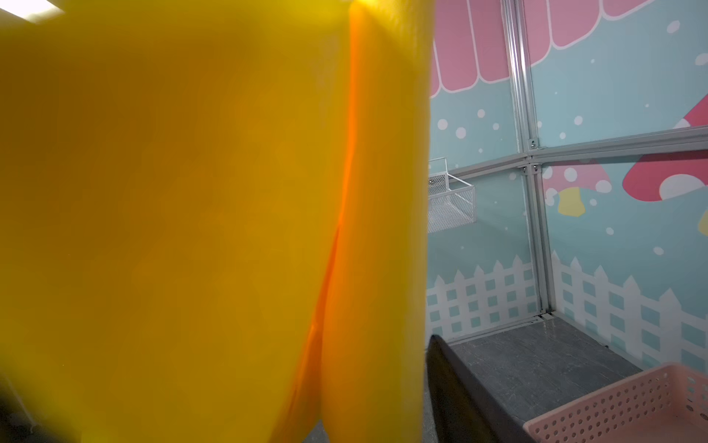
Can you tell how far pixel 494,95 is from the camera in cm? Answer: Approx. 67.9 centimetres
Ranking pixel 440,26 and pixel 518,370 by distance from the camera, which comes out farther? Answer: Pixel 440,26
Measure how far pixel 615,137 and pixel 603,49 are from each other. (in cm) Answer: Approx. 15.9 centimetres
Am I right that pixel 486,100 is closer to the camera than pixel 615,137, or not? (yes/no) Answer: No
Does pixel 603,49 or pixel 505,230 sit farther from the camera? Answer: Pixel 505,230
